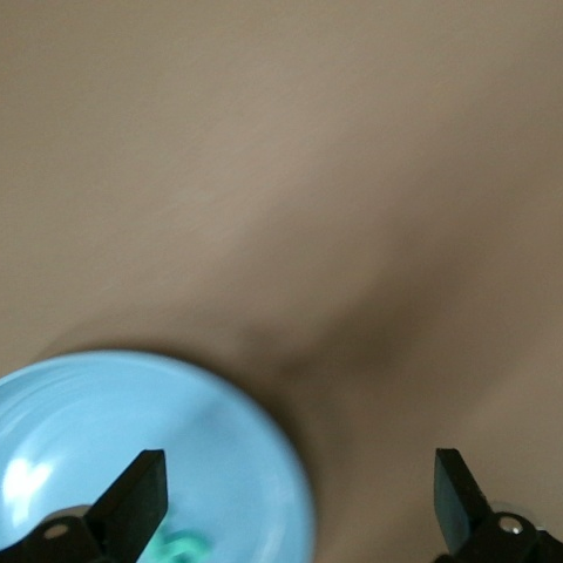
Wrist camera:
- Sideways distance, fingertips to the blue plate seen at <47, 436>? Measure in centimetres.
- Left by 14.0 cm.
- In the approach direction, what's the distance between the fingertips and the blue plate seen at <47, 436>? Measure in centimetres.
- Roughly 7.2 cm.
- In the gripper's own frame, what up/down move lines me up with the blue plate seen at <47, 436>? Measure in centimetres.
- Down by 2.3 cm.
